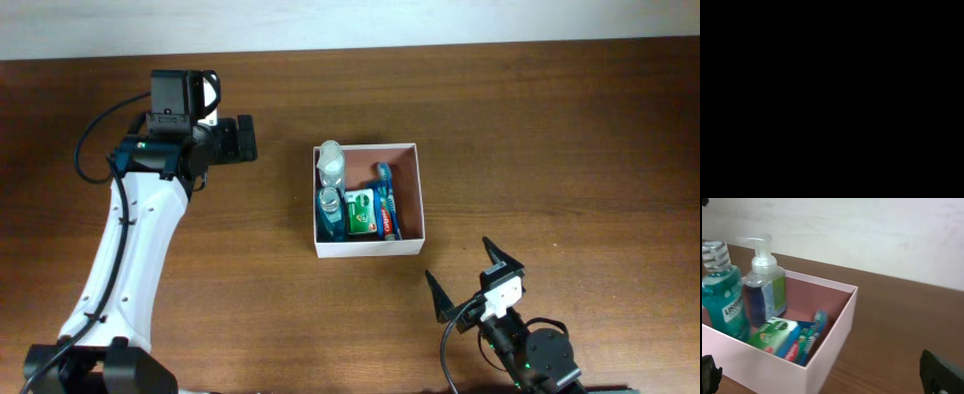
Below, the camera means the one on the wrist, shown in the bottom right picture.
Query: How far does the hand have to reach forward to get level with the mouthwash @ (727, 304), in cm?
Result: Projected onto the approach axis, the distance from the fingertips to the mouthwash @ (727, 304) comes to 16 cm.
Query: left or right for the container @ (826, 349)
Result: With the gripper as reference, the container @ (826, 349) sits to the right.
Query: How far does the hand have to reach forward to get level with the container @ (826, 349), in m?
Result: Moving straight along its axis, the tool tip reaches the level of the container @ (826, 349) after 0.11 m.
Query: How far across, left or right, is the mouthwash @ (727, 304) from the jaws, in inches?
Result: The left-right offset of the mouthwash @ (727, 304) with respect to the end effector is 4 in to the left.
